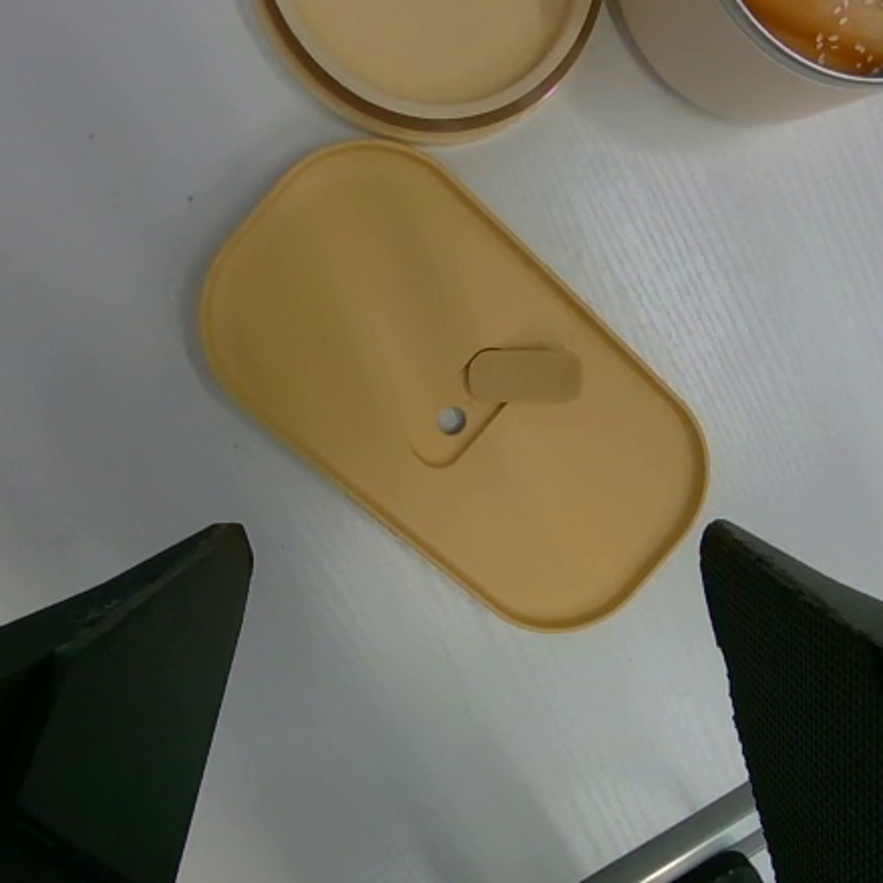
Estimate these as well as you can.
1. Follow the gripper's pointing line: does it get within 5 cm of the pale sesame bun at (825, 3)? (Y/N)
N
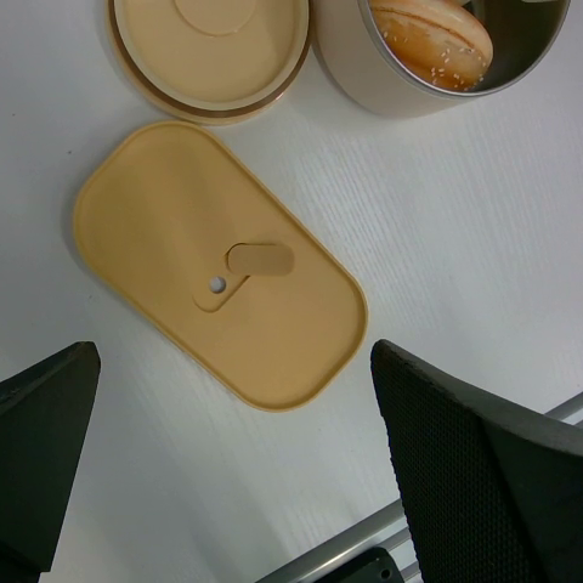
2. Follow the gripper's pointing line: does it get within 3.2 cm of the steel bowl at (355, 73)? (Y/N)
N
